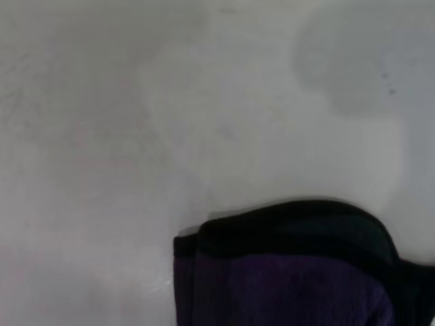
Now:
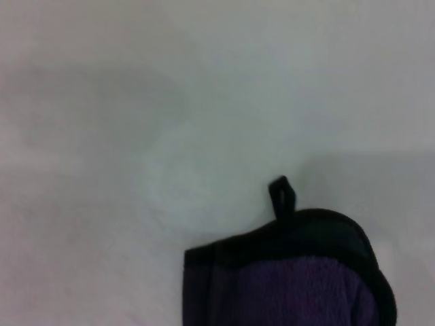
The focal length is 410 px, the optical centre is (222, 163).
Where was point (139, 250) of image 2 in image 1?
[214, 61]
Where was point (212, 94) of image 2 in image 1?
out of view
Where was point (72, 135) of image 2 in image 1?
out of view
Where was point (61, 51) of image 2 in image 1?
out of view
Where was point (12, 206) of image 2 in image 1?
[61, 25]
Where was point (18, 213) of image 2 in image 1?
[69, 33]
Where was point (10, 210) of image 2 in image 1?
[59, 30]
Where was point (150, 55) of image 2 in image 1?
out of view
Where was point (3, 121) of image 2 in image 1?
out of view
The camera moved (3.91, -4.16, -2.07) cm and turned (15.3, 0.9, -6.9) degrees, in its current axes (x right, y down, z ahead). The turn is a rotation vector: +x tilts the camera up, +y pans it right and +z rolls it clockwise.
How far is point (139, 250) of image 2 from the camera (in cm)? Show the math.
Match in image 1: (214, 61)
Lens distortion: small
With the camera's turn undone = (214, 61) rotated by (-15.3, -0.9, 6.9) degrees = (213, 172)
Shift in y = 172 - 250 = -78 px
Pixels from centre = 172 - 163 = 9 px
Depth = (focal length * move down - pixels from centre * move ahead) / shift = (410 * (-4.16) - 9 * (-2.07)) / (-78) = (-1705.6 - (-18.63)) / (-78) = -1686.97 / (-78) = 21.6 cm
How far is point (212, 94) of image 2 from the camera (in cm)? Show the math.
Match in image 1: out of view, so can't triangulate
Depth by eye ~ 23.9 cm
